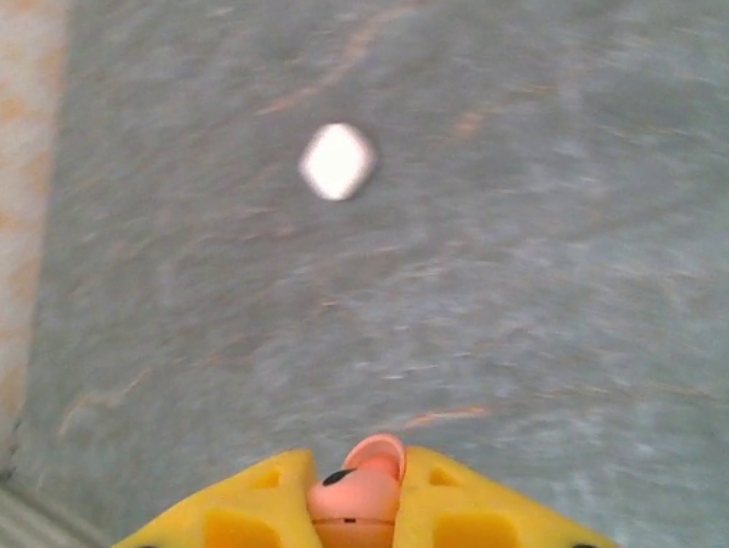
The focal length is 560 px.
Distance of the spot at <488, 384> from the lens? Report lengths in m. approx. 0.317 meters
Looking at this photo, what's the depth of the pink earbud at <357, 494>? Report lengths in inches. approx. 3.0 inches
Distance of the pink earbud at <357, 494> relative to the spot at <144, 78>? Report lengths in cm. approx. 57.3 centimeters
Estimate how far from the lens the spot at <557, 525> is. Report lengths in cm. approx. 6.8 centimeters
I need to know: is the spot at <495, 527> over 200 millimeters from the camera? no
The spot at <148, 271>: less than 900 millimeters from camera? yes
